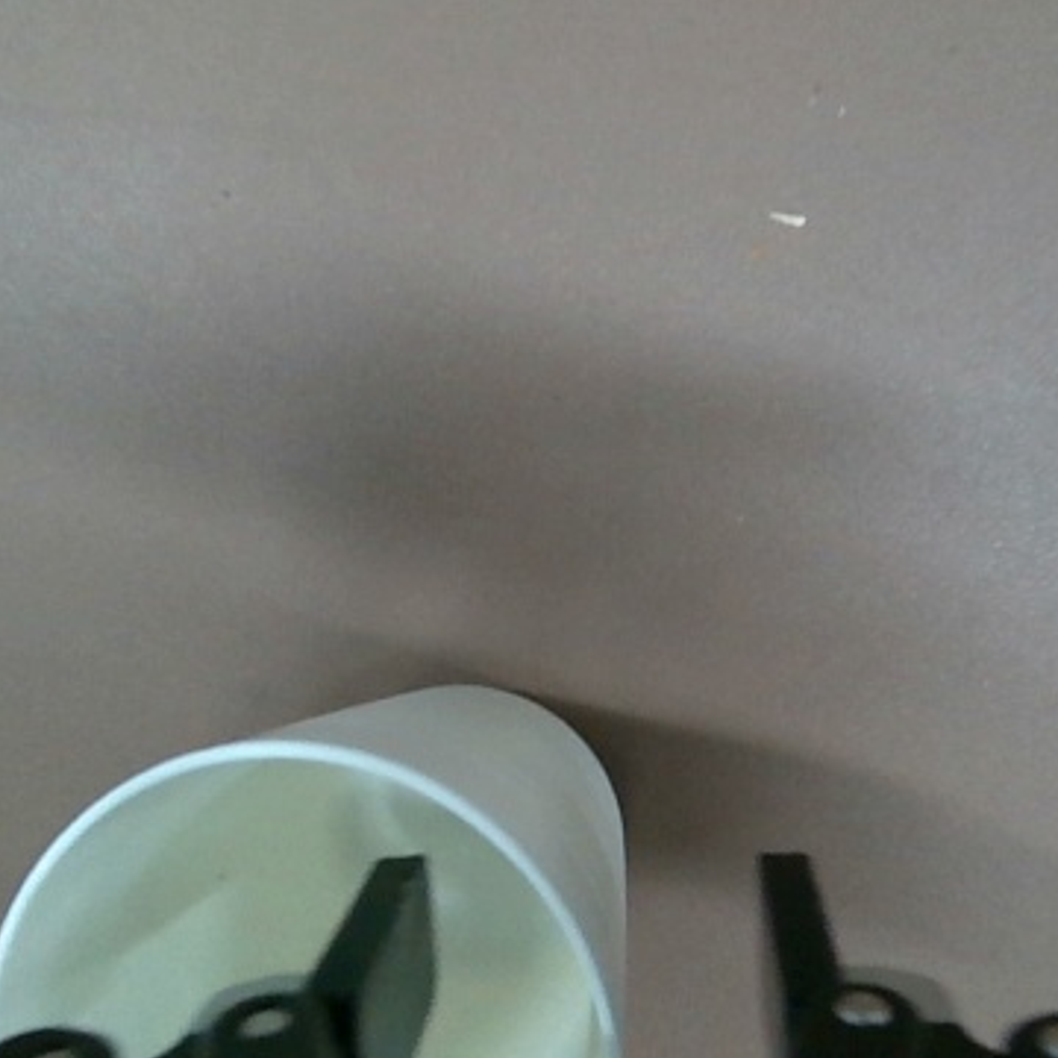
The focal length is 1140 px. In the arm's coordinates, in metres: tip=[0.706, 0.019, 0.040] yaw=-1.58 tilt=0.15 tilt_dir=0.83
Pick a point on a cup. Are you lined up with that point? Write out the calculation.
Cup: at (489, 803)
Going straight down, the gripper lands at: (602, 884)
Error right in the image: about -0.007 m
Error up in the image: about 0.024 m
Image right, in the arm's axes = (cos(yaw), sin(yaw)) = (cos(-1.58), sin(-1.58)) = (-0.009, -1.000)
Image up, in the arm's axes = (-sin(yaw), cos(yaw)) = (1.000, -0.009)
Move = error right * image right + error up * image up = -0.007 * (-0.009, -1.000) + 0.024 * (1.000, -0.009) = (0.024, 0.007) m
New position = tip + move = (0.706, 0.019) + (0.024, 0.007) = (0.730, 0.026) m
Distance to move = sqrt(0.024^2 + 0.007^2) = 0.025 m
Lined up (within 0.02 m)? 0.025 >= 0.02, so no
